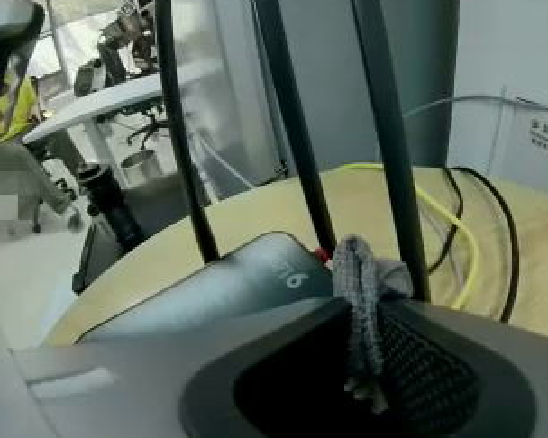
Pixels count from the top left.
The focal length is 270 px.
From where the camera sits, does the surface at (262,29) lie nearer than the surface at (199,65)? (yes/no)
=> yes
What is the range offset of the surface at (484,188) behind the surface at (278,244)? (in centimetres)
=> 3.2 cm
Which is farther from the spot the photo was taken from, the surface at (532,222) or the surface at (240,159)?
=> the surface at (240,159)
For the log: distance between the surface at (240,159) and the surface at (262,29)? (in centimetres)
=> 27.2 cm
What's the distance from my viewpoint to the surface at (146,262)? (in centimetres)
=> 26.8 cm
Estimate the true distance between the surface at (532,222) and the surface at (278,244). (in centimetres)
=> 22.0 cm
